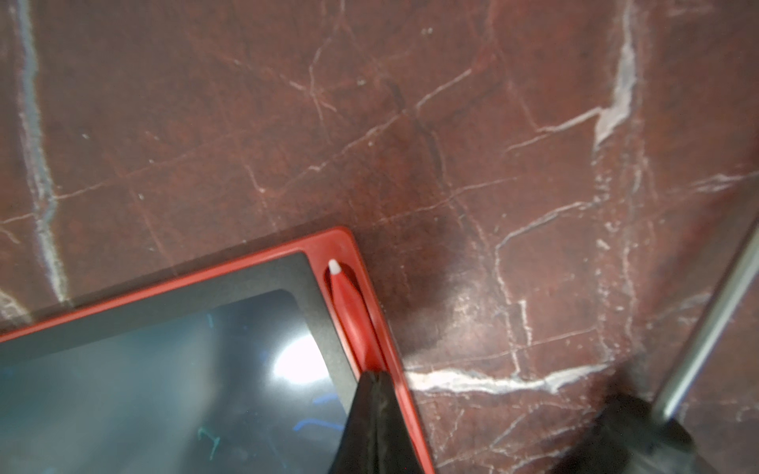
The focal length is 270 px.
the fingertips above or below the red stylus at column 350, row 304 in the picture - below
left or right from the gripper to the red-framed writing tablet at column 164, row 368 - left
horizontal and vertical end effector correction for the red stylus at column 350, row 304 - left 1 cm; up 3 cm
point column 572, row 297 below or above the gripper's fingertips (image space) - above
